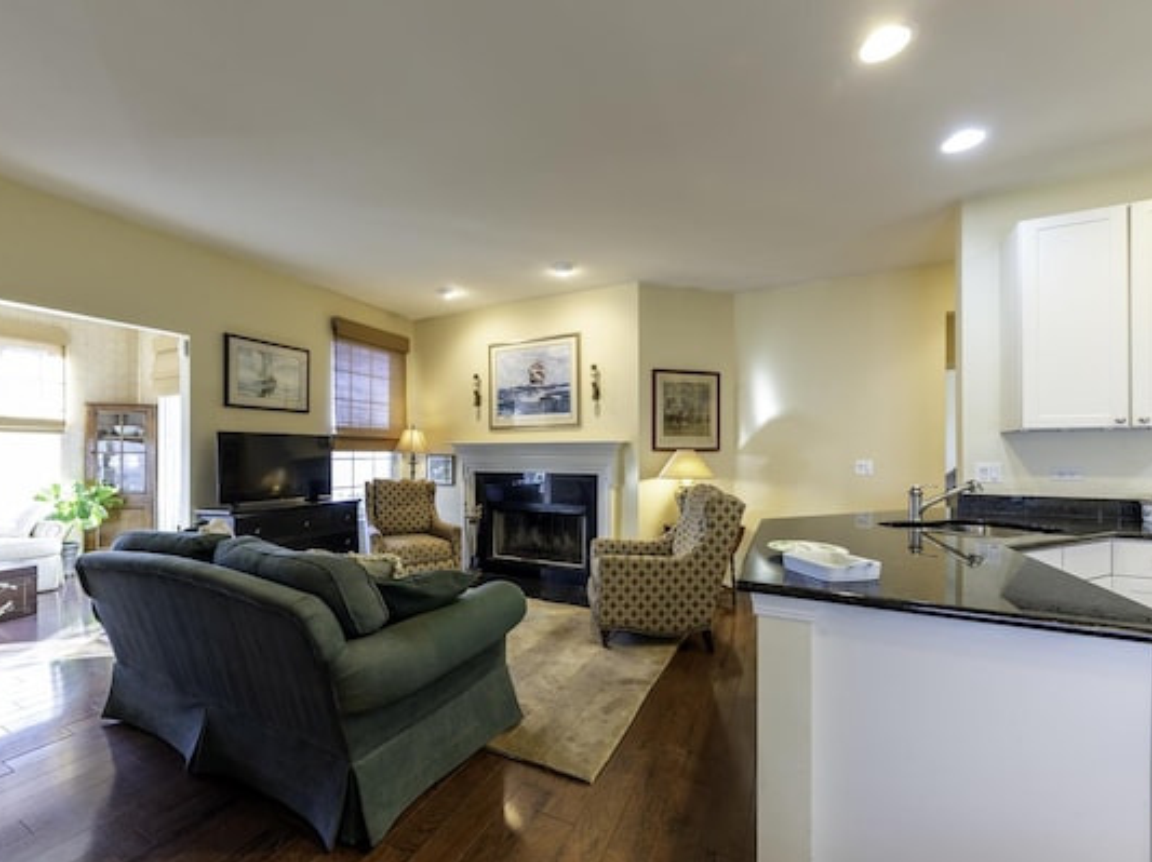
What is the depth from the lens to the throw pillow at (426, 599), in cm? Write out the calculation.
Edge pixels: (385, 604), (473, 574)
Actual size parallel to the image plane ≈ 34.5 cm
Size in pixels = √((473 − 385)² + (604 − 574)²) = 93 px
Focal length ≈ 530 px
Depth = focal length × actual size ÷ size in pixels = 530 × 34.5 ÷ 93 = 196.6 cm
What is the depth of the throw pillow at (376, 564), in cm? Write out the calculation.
Edge pixels: (348, 556), (398, 556)
Actual size parallel to the image plane ≈ 19.3 cm
Size in pixels = 398 − 348 = 50 px
Depth = focal length × actual size ÷ size in pixels = 530 × 19.3 ÷ 50 = 204.6 cm
